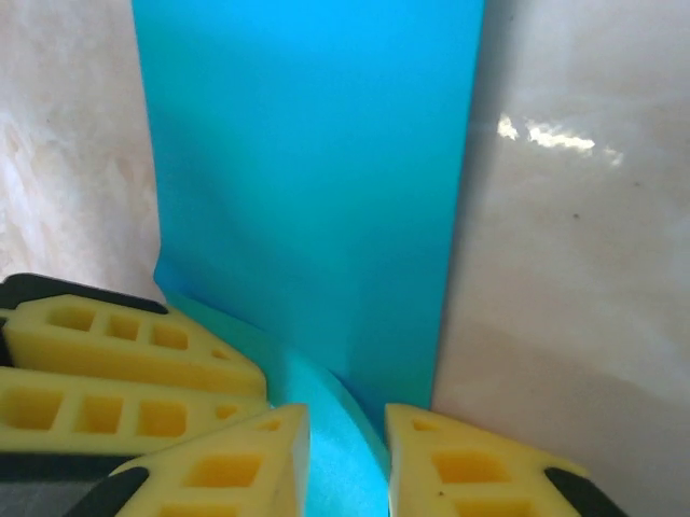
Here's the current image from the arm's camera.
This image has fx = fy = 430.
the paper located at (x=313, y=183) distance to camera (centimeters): 9
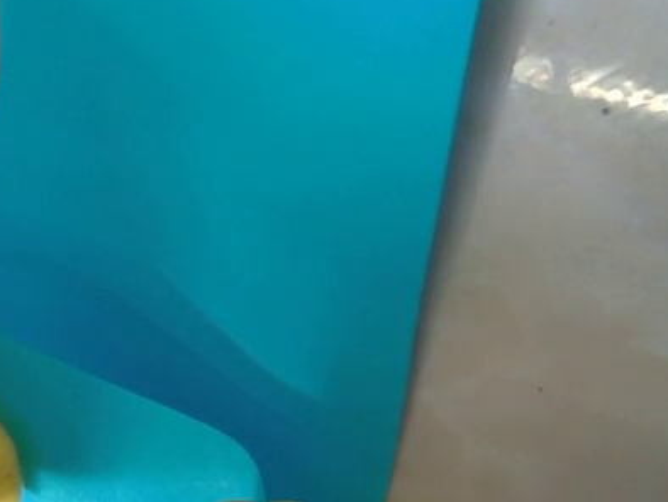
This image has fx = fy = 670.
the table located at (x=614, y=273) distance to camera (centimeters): 7
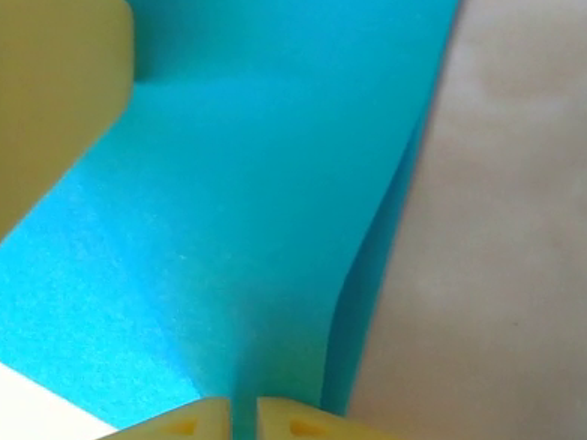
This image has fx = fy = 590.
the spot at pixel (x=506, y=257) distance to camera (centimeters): 7
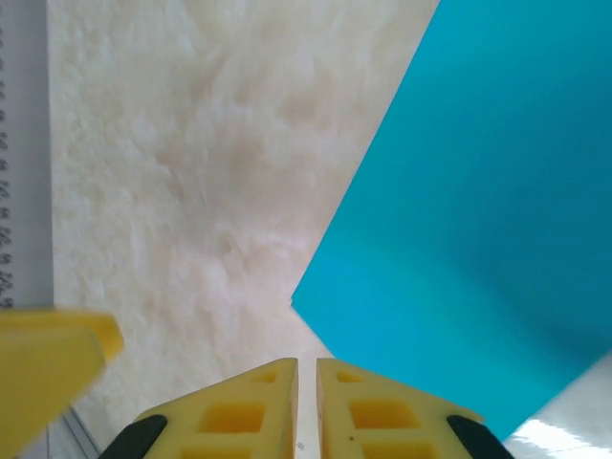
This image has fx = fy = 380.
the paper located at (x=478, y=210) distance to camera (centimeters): 12
